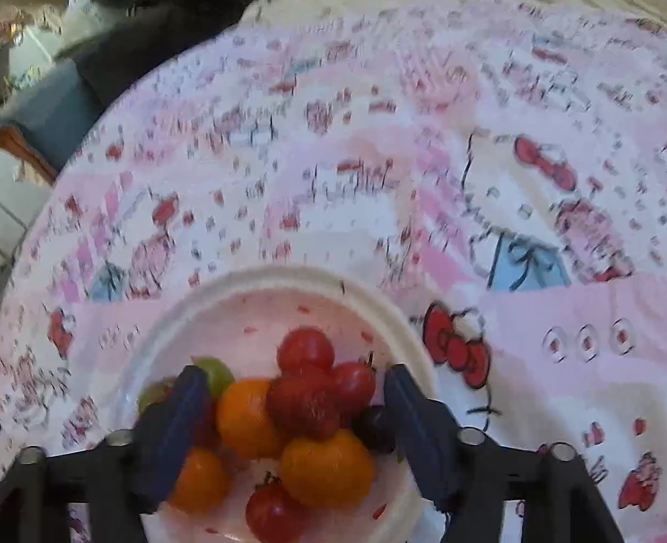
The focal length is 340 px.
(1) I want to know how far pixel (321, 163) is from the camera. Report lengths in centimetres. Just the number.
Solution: 27.3
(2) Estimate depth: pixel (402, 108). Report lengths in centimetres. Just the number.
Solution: 28.4
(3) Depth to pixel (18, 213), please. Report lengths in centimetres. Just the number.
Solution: 159.4
